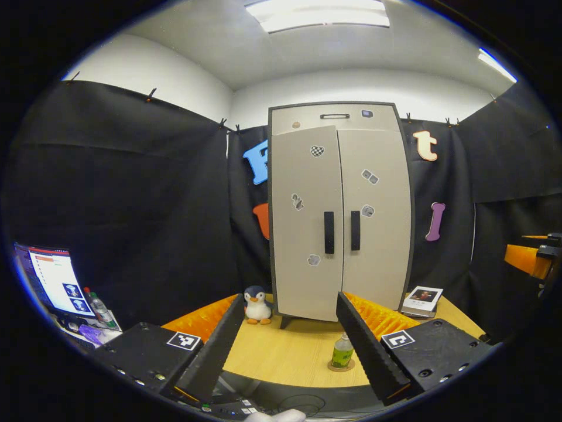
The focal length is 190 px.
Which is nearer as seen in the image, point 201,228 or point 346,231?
point 346,231

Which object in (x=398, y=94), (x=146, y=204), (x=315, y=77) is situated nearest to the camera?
(x=146, y=204)

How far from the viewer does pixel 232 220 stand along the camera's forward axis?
52.07 inches

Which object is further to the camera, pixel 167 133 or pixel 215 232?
pixel 215 232

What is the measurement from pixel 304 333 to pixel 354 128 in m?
0.943

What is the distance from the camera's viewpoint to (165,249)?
32.85 inches

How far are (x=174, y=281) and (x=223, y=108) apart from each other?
1888 millimetres

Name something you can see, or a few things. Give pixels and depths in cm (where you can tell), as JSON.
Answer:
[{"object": "small green bottle", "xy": [342, 351], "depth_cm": 35.2}, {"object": "monitor", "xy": [54, 281]}, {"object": "wooden table", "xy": [291, 351], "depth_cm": 49.8}, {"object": "penguin toy", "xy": [256, 305], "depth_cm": 77.6}, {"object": "tall grey cabinet", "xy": [341, 211], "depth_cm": 57.2}]

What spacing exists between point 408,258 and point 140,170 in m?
1.194

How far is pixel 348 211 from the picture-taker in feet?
1.862

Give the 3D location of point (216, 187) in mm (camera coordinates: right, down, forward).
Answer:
(-436, -178, 1211)

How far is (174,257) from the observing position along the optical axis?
88.2 cm

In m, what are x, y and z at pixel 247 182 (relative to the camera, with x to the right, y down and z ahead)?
(-0.244, -0.232, 1.318)

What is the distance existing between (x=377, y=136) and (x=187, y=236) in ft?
3.553

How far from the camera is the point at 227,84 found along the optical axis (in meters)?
1.651

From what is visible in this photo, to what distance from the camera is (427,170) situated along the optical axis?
914 mm

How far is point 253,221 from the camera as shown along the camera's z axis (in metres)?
1.316

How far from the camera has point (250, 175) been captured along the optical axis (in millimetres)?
1320
